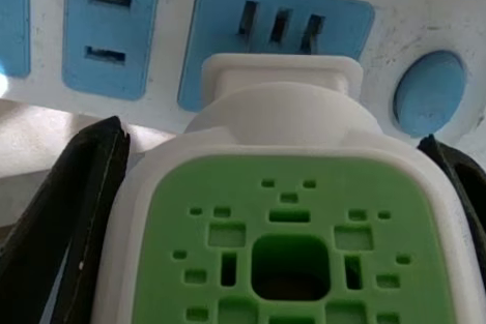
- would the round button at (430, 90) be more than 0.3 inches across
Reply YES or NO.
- YES
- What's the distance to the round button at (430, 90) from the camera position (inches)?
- 5.7 inches
